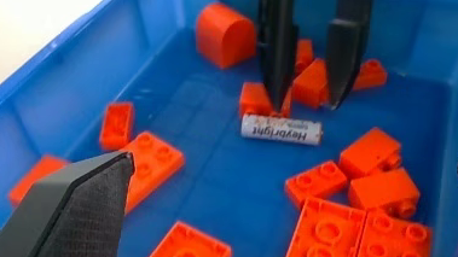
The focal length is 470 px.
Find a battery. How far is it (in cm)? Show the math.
Position in the image: (255, 127)
Endpoints: (242, 125), (321, 134)
Apparent size = √((321 - 242)² + (134 - 125)²) = 80 px
Real size ≈ 4.6 cm
Distance = focal length × real size / apparent size = 470 × 4.6 / 80 = 27.0 cm
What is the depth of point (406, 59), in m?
0.31
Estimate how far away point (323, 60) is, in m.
0.30
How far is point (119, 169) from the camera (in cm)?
9.4
